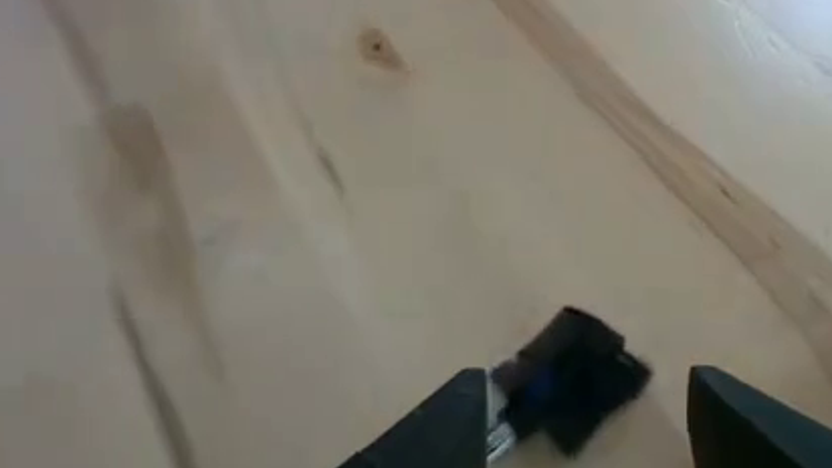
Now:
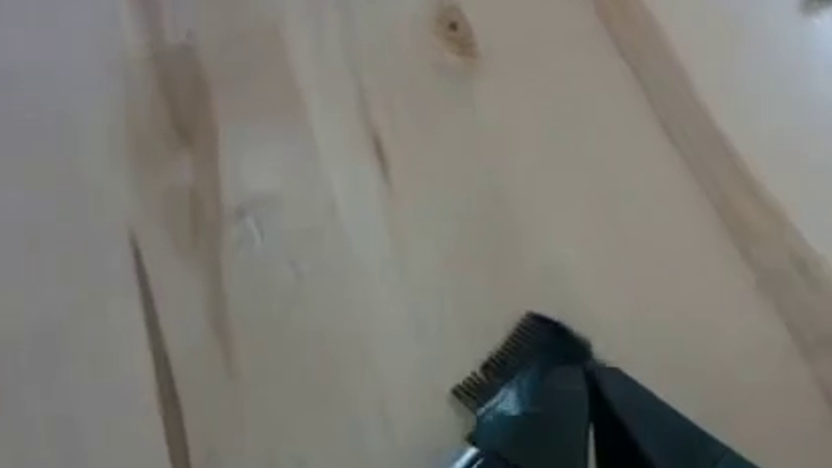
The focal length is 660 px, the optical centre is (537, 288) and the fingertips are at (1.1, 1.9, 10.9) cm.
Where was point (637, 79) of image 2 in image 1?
[552, 63]
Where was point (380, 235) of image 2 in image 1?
[343, 239]
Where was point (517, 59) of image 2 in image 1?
[442, 65]
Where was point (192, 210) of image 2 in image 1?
[163, 249]
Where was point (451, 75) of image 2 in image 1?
[384, 91]
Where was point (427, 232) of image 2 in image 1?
[386, 231]
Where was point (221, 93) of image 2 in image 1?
[173, 141]
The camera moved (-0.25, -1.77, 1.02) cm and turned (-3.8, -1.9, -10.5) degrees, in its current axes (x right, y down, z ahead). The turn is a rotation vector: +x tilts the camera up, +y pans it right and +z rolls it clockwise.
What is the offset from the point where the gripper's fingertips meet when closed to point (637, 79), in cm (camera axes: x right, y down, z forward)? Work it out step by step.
Same point in image 1: (552, 63)
Lens distortion: small
Without the rotation = (552, 63) rotated by (3.8, 1.9, 10.5) degrees = (620, 21)
Shift in y = 21 - 79 = -58 px
Pixels from centre = 21 - 288 = -267 px
Depth = (focal length * move down - pixels from centre * move ahead) / shift = (660 * (-1.77) - (-267) * 1.02) / (-58) = (-1168.2 - (-272.34)) / (-58) = -895.86 / (-58) = 15.4 cm
Right of the camera = (x - centre x) * depth / focal length = (637 - 537) * 15.4 / 660 = 2.3 cm
Down from the camera = (y - centre y) * depth / focal length = (79 - 288) * 15.4 / 660 = -4.9 cm
From the fingertips = (right, down, depth) - fingertips = (2.3, -4.9, 15.4) - (1.1, 1.9, 10.9) = (1.2, -6.8, 4.5) cm
Between the fingers? no
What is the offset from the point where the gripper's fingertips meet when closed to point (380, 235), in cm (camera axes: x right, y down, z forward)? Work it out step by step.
Same point in image 1: (343, 239)
Lens distortion: small
Without the rotation = (343, 239) rotated by (3.8, 1.9, 10.5) degrees = (381, 163)
Shift in y = 163 - 235 = -72 px
Pixels from centre = 163 - 288 = -125 px
Depth = (focal length * move down - pixels from centre * move ahead) / shift = (660 * (-1.77) - (-125) * 1.02) / (-72) = (-1168.2 - (-127.5)) / (-72) = -1040.7 / (-72) = 14.5 cm
Right of the camera = (x - centre x) * depth / focal length = (380 - 537) * 14.5 / 660 = -3.4 cm
Down from the camera = (y - centre y) * depth / focal length = (235 - 288) * 14.5 / 660 = -1.2 cm
From the fingertips = (right, down, depth) - fingertips = (-3.4, -1.2, 14.5) - (1.1, 1.9, 10.9) = (-4.5, -3.1, 3.6) cm
Between the fingers? no
